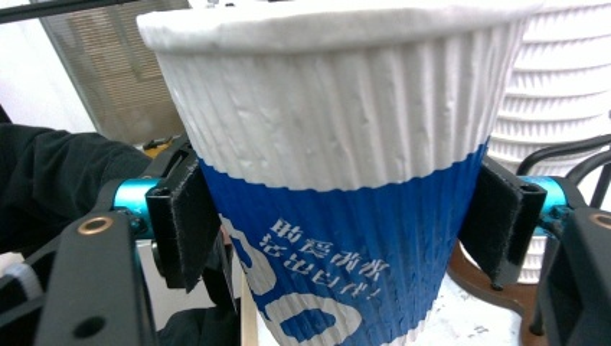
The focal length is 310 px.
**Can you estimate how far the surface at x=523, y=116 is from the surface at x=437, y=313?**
Estimated: 0.156 m.

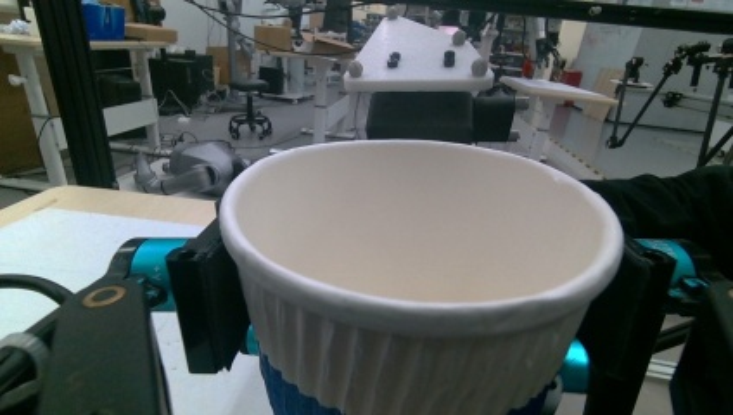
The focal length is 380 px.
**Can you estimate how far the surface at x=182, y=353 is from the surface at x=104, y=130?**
Estimated: 1.203 m.

